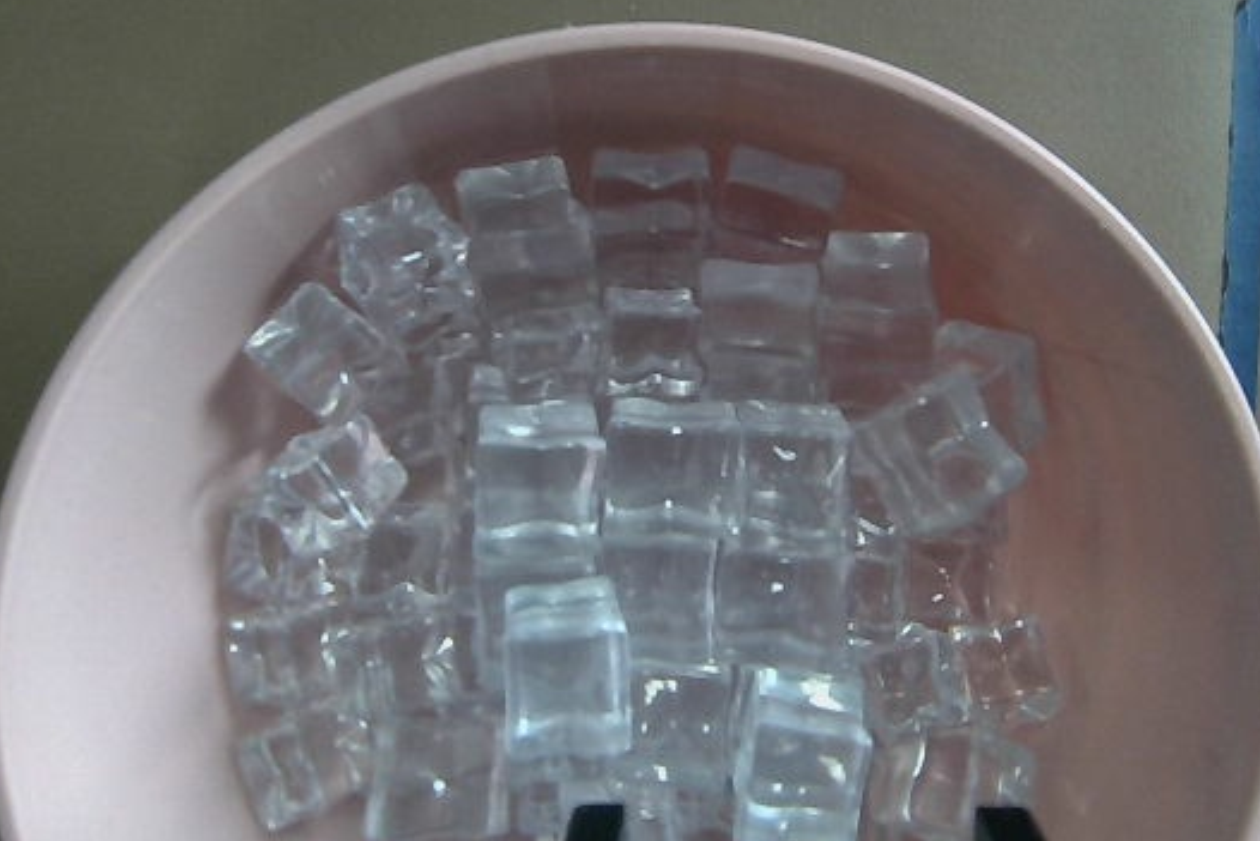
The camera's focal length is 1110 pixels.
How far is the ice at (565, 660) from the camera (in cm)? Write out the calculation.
Actual size ≈ 3.4 cm
Edges: (563, 584), (569, 756)
Apparent size = √((569 - 563)² + (756 - 584)²) = 172 px
Depth = focal length × actual size / apparent size = 1110 × 3.4 / 172 = 21.9 cm
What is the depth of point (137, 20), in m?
0.250
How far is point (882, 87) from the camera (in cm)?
16.4
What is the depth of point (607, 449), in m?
0.207
